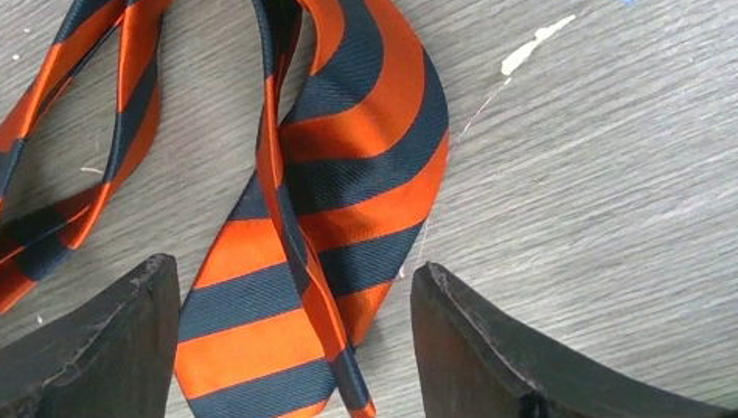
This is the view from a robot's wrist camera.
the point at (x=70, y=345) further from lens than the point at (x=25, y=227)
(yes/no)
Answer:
no
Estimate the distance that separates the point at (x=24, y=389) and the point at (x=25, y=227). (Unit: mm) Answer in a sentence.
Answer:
Measured in 3D, the distance from the point at (x=24, y=389) to the point at (x=25, y=227) is 210 millimetres.
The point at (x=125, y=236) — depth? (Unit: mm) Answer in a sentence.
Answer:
The distance from the camera to the point at (x=125, y=236) is 260 millimetres.
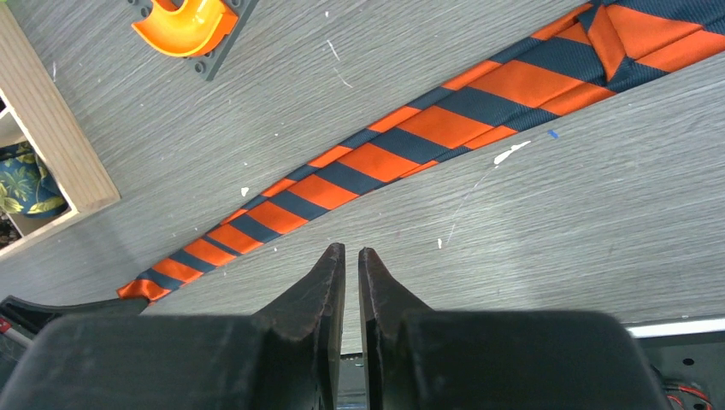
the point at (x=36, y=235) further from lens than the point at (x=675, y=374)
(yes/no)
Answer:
yes
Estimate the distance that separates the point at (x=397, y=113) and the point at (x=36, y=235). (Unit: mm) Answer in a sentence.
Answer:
Measured in 3D, the distance from the point at (x=397, y=113) to the point at (x=36, y=235) is 408 millimetres.
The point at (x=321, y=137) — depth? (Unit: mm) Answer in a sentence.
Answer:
The distance from the camera to the point at (x=321, y=137) is 302 millimetres.
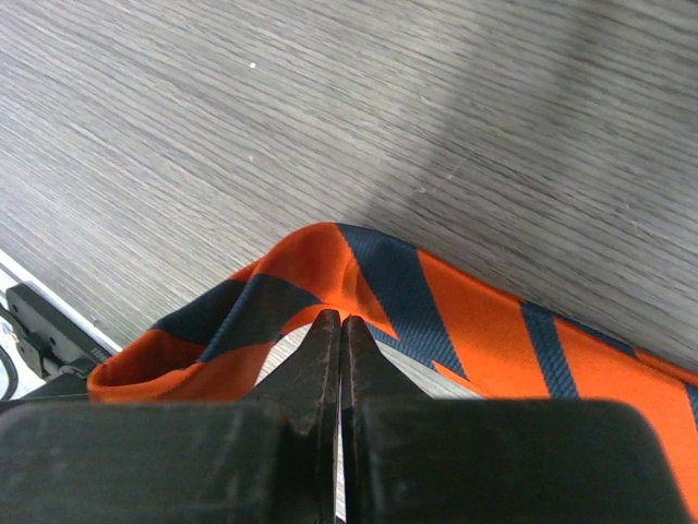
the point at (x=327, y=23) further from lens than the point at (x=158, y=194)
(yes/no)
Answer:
no
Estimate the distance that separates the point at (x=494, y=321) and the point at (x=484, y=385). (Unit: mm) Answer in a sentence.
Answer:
Measured in 3D, the distance from the point at (x=494, y=321) to the point at (x=484, y=385) is 20 millimetres.
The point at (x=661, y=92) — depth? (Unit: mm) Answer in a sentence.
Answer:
The distance from the camera to the point at (x=661, y=92) is 98 millimetres.
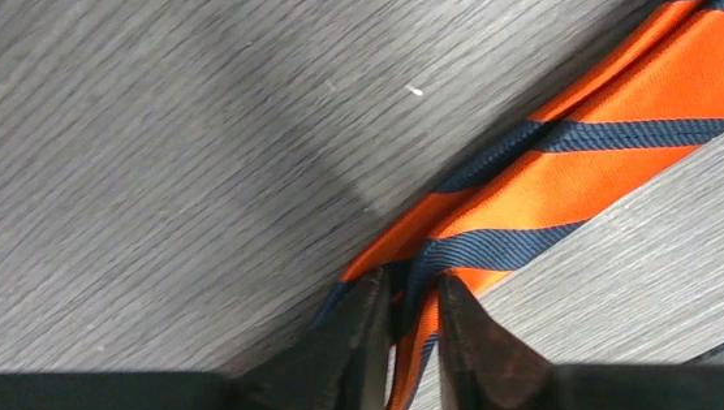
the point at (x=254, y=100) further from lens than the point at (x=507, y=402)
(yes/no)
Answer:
yes
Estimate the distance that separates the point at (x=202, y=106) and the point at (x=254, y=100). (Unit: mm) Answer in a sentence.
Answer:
Measured in 3D, the distance from the point at (x=202, y=106) to the point at (x=254, y=100) is 10 millimetres.
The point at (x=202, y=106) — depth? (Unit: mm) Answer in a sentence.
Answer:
The distance from the camera to the point at (x=202, y=106) is 112 millimetres.
